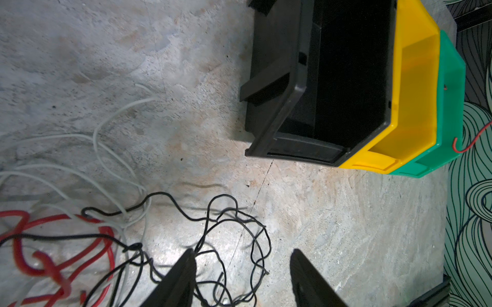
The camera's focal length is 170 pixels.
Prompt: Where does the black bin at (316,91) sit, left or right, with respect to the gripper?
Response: Confirmed: right.

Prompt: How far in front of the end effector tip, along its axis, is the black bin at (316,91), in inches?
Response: Approximately 6.7 in.

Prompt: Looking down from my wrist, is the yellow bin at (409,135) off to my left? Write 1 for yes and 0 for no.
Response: 0

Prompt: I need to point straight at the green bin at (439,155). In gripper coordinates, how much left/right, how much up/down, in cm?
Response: The in-plane displacement from the gripper axis to the green bin at (439,155) amounts to 33.2 cm to the right and 3.6 cm down.

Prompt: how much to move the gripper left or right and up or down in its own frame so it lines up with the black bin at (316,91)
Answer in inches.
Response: It's 3.8 in to the right and 2.4 in up.

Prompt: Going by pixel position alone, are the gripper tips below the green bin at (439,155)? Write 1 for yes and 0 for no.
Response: 1.

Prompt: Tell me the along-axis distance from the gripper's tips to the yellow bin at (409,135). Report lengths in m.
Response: Close to 0.154 m.

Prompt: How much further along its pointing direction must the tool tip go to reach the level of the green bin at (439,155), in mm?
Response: 193 mm in the pointing direction.

